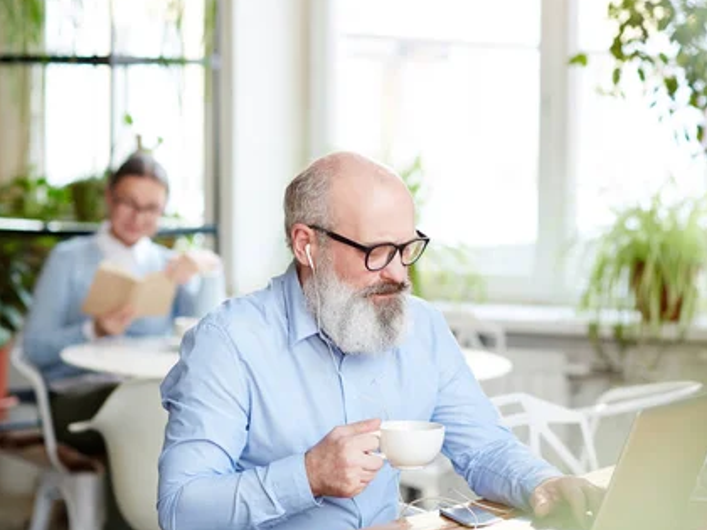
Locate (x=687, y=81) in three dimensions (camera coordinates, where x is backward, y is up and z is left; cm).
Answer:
(-319, 38, -69)

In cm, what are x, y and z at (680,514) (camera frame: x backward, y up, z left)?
(-222, -36, -47)

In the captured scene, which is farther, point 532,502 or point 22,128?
point 22,128

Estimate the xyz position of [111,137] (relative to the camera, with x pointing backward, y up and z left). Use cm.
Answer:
(-523, 43, 82)

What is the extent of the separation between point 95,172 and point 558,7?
174 cm

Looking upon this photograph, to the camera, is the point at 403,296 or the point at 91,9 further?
the point at 91,9

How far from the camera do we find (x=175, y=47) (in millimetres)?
5357

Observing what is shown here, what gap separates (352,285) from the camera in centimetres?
253

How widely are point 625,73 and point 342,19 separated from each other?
126 cm

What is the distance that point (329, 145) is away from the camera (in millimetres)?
5854

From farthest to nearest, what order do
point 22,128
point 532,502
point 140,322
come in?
point 22,128, point 140,322, point 532,502

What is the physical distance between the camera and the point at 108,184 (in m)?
5.00

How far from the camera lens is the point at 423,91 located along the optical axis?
227 inches

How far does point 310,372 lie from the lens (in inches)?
101

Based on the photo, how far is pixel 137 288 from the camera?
454cm

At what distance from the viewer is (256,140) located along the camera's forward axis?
5.77 meters

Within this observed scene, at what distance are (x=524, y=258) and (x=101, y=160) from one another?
1566 mm

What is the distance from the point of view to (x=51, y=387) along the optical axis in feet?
15.6

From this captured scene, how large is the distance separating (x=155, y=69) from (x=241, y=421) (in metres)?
3.10

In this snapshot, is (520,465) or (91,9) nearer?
(520,465)

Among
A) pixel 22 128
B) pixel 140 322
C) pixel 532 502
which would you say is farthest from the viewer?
pixel 22 128

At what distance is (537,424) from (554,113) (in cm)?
225

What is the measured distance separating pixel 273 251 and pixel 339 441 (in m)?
3.57
